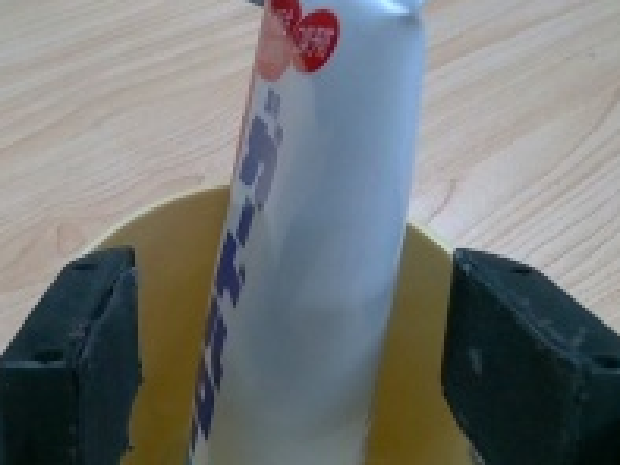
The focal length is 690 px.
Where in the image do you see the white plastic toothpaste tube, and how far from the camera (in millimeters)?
(300, 296), 101 millimeters

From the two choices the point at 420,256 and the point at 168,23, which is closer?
the point at 420,256

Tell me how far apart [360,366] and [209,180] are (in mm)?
190

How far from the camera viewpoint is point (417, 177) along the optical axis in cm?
28.6

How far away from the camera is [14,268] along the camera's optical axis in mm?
232

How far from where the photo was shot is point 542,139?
310 mm

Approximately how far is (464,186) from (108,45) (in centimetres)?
17.2

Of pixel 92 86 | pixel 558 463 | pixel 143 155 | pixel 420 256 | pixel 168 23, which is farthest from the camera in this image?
pixel 168 23

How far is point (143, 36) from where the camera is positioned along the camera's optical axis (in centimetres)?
32.0

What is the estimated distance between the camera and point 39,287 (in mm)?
228

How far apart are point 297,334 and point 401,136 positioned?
0.03 metres

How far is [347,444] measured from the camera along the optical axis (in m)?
0.10

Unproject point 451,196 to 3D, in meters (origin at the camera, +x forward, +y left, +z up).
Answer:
(0.282, -0.055, 0.014)

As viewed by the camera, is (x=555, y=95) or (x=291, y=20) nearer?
(x=291, y=20)

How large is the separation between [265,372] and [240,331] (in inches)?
0.48

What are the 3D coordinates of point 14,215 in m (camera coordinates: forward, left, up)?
(0.246, 0.111, 0.007)

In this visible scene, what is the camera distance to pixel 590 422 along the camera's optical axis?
0.242ft

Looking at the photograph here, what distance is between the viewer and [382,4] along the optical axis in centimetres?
7.8
